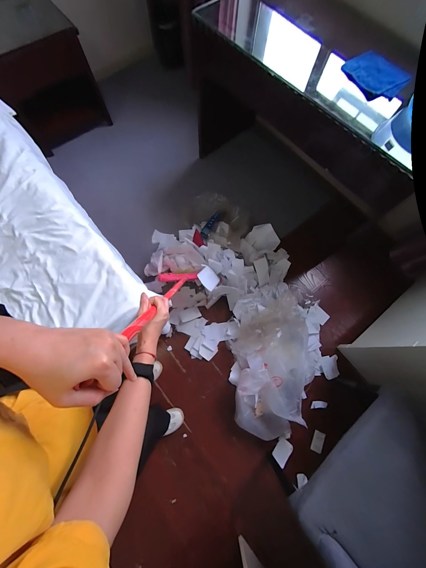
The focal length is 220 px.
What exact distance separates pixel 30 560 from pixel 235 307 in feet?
3.69

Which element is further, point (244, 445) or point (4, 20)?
point (4, 20)

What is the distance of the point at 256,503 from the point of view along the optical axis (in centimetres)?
105.7

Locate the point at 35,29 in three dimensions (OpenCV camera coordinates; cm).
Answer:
(-111.4, -159.8, 138.4)

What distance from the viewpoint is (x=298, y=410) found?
1.10 meters

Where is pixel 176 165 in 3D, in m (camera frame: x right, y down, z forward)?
(-0.320, -1.043, 1.935)

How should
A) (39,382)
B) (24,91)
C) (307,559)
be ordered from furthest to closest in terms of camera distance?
(24,91) > (307,559) > (39,382)

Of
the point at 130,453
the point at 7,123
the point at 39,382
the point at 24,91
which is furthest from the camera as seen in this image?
the point at 24,91

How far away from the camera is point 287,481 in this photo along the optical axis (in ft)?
3.52

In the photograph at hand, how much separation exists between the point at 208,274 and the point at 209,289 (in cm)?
8.9

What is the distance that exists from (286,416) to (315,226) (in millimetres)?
1092

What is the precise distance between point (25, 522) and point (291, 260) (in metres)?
1.49

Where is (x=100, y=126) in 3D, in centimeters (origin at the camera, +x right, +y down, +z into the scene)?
(-90.2, -127.1, 177.5)

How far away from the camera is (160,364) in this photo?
1204 mm

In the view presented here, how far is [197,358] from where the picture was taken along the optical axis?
124.2cm

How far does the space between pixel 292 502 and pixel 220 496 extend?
0.44 meters

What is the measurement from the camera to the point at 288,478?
1.08 meters

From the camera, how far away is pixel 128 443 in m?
0.31

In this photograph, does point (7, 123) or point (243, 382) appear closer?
point (243, 382)

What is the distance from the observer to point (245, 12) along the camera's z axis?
164.9cm

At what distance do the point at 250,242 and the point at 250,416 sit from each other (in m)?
0.97

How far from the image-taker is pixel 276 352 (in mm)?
1160
